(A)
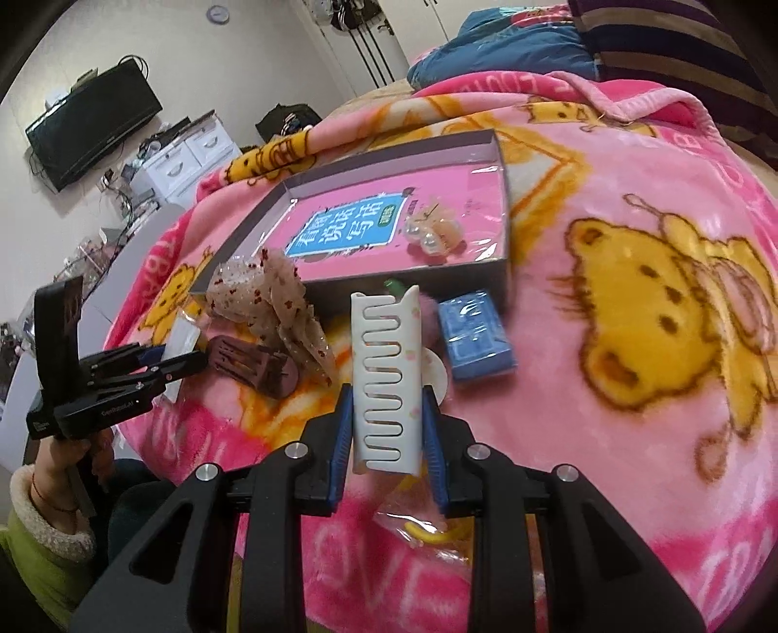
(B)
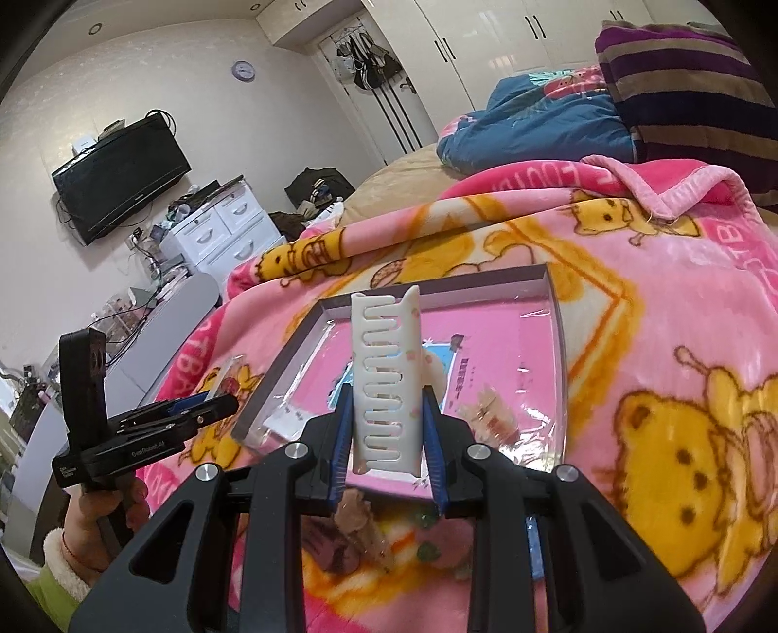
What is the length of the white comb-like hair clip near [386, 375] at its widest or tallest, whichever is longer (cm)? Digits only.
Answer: 6.7
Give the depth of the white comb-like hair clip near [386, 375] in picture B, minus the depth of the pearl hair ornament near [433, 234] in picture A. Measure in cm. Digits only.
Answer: -9.2
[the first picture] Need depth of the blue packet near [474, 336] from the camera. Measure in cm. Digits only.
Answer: 13.5
